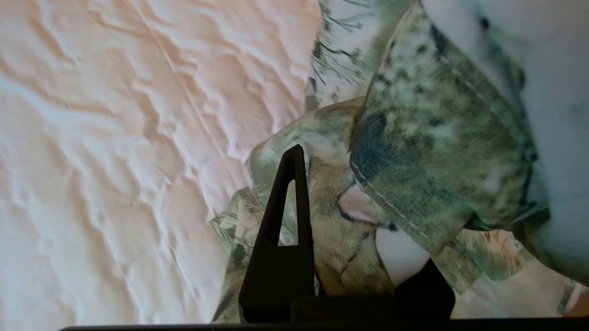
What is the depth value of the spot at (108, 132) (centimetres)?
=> 38.1
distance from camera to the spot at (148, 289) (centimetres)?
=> 35.8
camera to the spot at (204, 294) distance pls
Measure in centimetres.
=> 36.1
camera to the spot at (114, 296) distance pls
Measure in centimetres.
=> 35.3
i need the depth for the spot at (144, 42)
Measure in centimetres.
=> 40.1
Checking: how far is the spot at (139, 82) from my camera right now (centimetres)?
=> 39.3
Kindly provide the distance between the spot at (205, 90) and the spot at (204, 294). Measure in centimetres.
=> 26.0
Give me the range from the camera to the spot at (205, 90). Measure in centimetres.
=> 39.8
